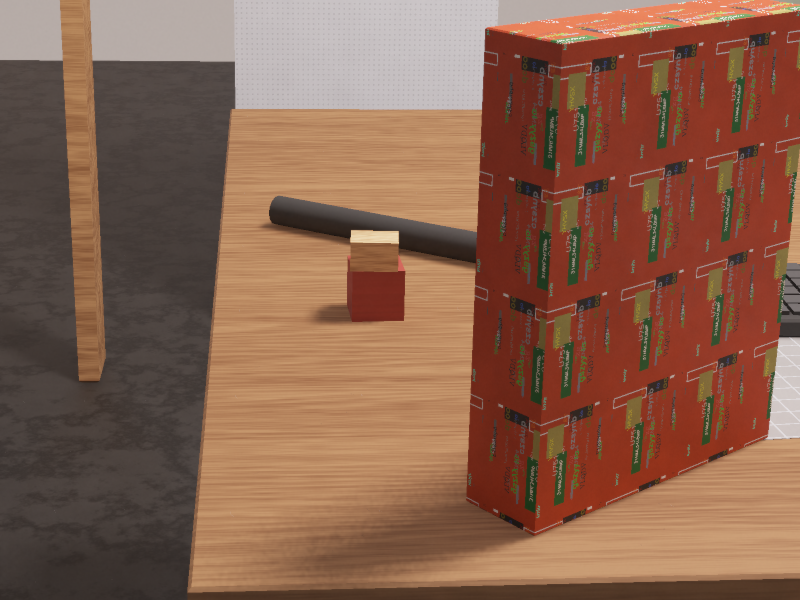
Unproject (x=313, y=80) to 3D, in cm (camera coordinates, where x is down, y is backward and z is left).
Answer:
(-39.3, -276.4, 15.5)

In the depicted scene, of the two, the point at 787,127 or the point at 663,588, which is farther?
the point at 787,127

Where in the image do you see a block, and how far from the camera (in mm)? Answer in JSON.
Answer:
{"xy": [376, 295], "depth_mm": 1100}

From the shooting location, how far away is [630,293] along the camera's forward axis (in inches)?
31.58

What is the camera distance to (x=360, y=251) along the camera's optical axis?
108.8cm

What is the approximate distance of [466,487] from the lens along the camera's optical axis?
0.858 m

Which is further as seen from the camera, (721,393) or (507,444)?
(721,393)

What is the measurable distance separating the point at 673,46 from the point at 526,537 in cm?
26.2

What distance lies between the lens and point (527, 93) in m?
0.742

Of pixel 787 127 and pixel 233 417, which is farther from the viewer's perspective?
pixel 233 417

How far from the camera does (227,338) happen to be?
1.068 m

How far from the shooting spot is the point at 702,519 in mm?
827

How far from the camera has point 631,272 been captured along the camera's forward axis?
2.618ft

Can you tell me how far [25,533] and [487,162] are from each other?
5.047ft

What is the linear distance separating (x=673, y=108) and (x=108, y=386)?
6.525 ft

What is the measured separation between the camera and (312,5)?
272.0 centimetres

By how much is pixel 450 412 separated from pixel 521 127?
258mm

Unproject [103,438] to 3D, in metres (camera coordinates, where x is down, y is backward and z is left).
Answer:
(0.220, -2.451, 0.471)
